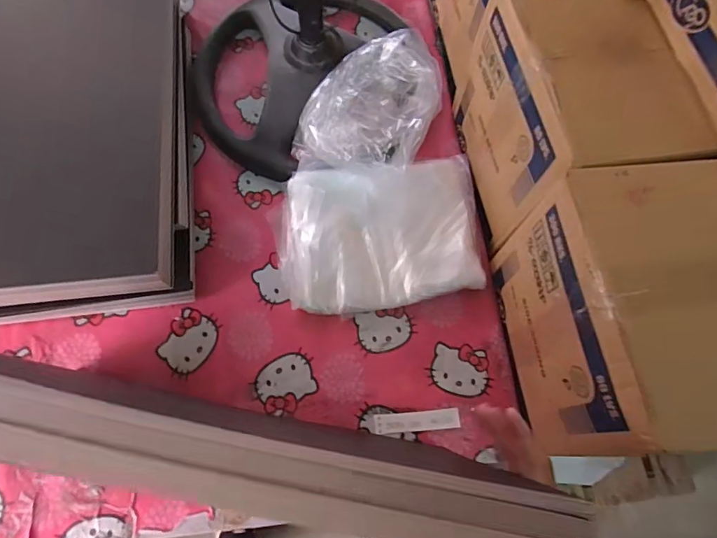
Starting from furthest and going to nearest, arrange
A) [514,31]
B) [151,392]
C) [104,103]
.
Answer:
[104,103]
[151,392]
[514,31]

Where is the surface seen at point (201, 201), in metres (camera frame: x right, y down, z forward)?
(-0.246, -0.105, 0.729)

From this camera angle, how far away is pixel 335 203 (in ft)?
2.335

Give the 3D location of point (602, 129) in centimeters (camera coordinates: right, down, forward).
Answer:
(33.3, -19.0, 63.5)

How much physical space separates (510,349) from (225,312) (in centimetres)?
41.3

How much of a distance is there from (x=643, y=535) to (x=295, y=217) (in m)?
1.360

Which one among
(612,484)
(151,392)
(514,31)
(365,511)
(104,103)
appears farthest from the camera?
(612,484)

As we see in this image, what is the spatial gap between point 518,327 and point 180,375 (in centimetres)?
46.3

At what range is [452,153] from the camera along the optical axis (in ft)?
2.554

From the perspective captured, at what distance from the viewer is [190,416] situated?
2.040 feet

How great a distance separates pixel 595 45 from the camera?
61.7 centimetres

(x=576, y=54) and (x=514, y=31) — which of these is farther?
(x=576, y=54)

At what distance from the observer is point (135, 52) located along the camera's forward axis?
2.953 ft

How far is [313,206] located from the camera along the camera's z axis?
0.703 meters

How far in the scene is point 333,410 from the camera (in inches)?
24.99

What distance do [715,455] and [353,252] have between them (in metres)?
1.235

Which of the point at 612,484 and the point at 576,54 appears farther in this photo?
the point at 612,484

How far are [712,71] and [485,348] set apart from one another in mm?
419

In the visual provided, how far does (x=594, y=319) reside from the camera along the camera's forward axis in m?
0.452

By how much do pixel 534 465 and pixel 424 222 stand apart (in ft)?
1.419

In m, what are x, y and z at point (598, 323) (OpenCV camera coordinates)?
(0.229, 0.052, 0.447)

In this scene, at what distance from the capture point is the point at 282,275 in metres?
0.678
